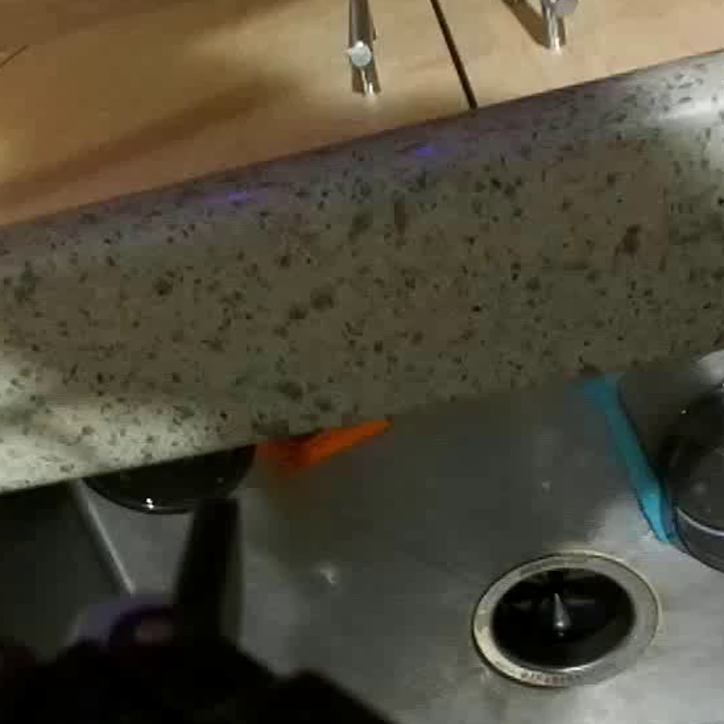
The true width of the drain @ [565, 613] is 115 mm.
The drain @ [565, 613] appears at a camera distance of 613 mm.
